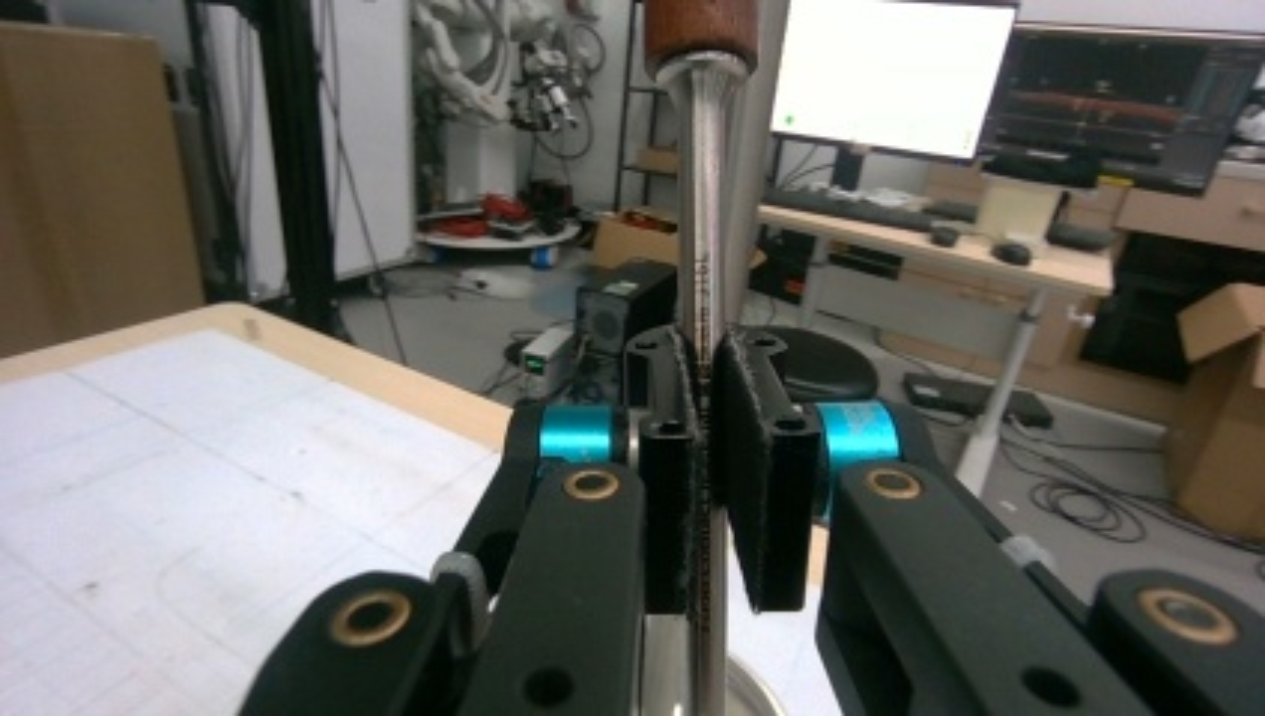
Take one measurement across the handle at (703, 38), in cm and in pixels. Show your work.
Actual span ≈ 1.9 cm
Edges: (645, 38), (756, 38)
Span in the image = 756 - 645 = 111 px
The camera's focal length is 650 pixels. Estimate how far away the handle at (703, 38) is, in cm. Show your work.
Depth = focal length * actual span / span in the image = 650 * 1.9 / 111 = 11.1 cm
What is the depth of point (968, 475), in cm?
163.5
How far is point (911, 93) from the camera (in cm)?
158.3
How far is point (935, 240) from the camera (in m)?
1.416
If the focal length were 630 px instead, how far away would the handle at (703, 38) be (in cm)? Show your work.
Depth = focal length * actual span / span in the image = 630 * 1.9 / 111 = 10.8 cm
